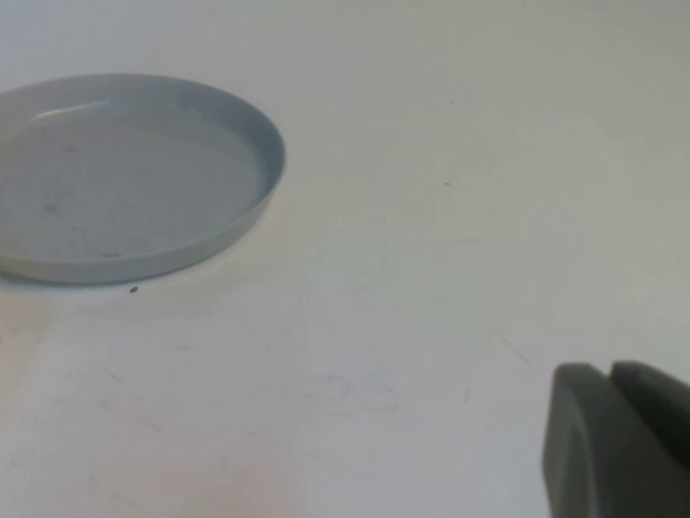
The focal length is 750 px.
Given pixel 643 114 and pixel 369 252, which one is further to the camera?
pixel 643 114

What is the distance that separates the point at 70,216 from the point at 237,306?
0.353 feet

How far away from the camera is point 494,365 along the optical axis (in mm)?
329

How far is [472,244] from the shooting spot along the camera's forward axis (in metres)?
0.40

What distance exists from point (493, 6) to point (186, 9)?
27.5 centimetres

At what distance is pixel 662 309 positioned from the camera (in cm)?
37.1

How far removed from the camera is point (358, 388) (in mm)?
312

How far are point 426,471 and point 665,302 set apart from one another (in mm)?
168

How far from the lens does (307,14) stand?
64.9 centimetres

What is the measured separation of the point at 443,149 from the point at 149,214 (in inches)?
7.57

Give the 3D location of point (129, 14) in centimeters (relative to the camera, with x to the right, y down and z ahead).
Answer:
(-17.5, -19.9, 61.9)

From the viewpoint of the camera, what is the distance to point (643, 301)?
37.5cm

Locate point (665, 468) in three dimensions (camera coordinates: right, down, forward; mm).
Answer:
(35, 23, 84)

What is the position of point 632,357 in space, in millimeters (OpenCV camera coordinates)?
(129, 44, 342)

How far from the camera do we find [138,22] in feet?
1.99

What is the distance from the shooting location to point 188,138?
45.0 cm

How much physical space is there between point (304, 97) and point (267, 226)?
0.16 metres

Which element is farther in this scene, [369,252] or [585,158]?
[585,158]

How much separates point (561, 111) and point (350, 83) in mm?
149

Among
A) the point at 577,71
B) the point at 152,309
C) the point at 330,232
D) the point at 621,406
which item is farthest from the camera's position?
the point at 577,71

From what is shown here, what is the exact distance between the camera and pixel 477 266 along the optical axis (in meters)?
0.39

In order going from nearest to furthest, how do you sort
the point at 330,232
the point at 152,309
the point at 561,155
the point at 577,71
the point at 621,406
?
the point at 621,406 < the point at 152,309 < the point at 330,232 < the point at 561,155 < the point at 577,71

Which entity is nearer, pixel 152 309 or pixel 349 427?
pixel 349 427
